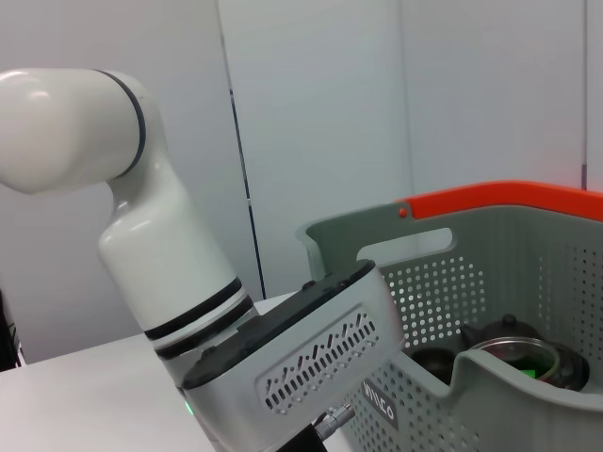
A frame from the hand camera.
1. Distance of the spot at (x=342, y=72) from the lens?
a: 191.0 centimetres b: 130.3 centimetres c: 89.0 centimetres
c
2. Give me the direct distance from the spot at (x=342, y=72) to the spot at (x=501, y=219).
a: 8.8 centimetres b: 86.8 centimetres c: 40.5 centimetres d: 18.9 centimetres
c
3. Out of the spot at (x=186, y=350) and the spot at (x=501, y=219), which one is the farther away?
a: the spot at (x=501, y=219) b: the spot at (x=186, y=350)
a
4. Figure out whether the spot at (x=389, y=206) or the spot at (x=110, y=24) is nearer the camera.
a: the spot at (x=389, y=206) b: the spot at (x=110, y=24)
a
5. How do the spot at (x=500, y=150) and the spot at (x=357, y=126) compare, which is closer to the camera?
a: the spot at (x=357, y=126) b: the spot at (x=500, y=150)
b
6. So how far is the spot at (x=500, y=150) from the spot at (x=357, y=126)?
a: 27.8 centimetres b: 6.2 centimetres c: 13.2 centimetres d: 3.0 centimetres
a
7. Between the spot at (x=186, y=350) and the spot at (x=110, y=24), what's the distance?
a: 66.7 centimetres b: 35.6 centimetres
a
